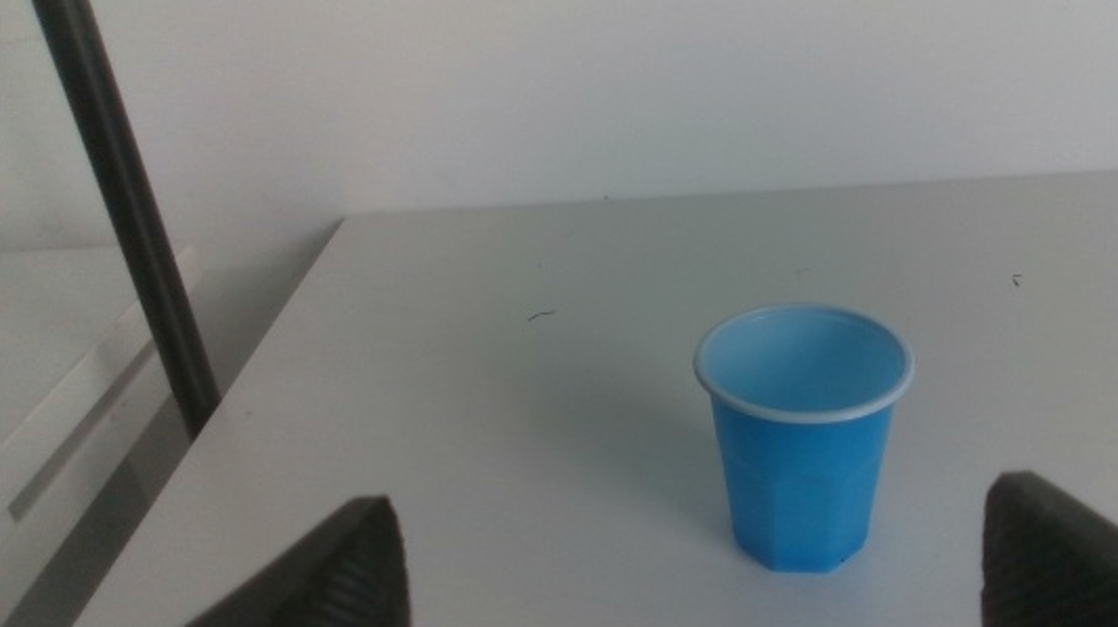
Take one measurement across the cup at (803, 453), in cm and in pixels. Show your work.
Real size ≈ 9.7 cm
Edge pixels: (803, 305), (803, 571)
Size in the image = 571 - 305 = 266 px
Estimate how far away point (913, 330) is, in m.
0.48
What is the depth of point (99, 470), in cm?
48.5
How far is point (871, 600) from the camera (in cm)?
32.9
